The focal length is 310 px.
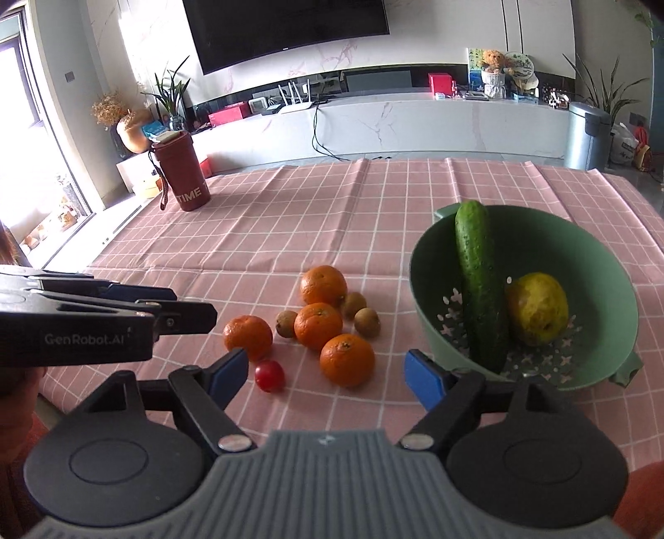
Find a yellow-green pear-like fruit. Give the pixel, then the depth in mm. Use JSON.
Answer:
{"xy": [539, 309], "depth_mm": 198}

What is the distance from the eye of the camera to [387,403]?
22.9 cm

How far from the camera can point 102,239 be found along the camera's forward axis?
1673 mm

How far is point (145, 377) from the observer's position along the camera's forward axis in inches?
11.27

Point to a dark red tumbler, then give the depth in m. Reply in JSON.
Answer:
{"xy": [183, 174], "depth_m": 0.529}

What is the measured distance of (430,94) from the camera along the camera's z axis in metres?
1.474

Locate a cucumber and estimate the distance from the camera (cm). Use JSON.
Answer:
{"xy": [477, 286], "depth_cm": 21.9}

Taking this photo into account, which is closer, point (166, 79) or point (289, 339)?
point (289, 339)

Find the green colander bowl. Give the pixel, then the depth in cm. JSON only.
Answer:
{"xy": [526, 257], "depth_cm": 26.4}

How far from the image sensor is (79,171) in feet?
6.125

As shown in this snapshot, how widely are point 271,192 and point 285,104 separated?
1.516m

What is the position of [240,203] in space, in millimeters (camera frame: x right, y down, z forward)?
(-160, -141, 552)

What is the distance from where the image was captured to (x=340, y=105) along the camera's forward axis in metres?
1.507

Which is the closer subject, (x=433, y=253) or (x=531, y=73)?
(x=433, y=253)

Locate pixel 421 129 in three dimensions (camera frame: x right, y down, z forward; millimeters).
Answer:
(515, -813, 1497)

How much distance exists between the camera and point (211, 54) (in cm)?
148.8

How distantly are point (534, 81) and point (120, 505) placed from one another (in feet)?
6.745

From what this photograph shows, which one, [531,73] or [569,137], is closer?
[569,137]

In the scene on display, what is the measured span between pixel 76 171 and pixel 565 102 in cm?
352.8

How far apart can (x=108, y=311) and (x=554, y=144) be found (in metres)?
1.994

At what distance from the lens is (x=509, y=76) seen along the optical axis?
1249 mm
